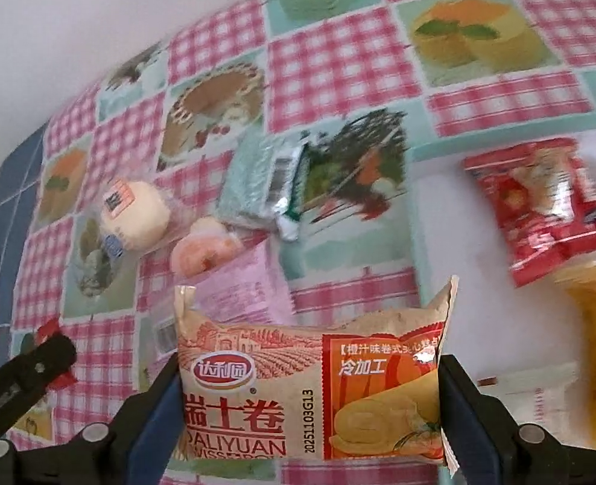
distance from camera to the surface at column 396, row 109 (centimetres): 24.8
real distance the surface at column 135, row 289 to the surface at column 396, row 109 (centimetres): 24.7
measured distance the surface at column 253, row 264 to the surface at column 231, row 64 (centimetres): 23.4
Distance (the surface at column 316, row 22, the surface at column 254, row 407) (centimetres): 34.3
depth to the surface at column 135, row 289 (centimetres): 28.5
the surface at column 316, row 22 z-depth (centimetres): 31.5
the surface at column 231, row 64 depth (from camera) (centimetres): 34.1
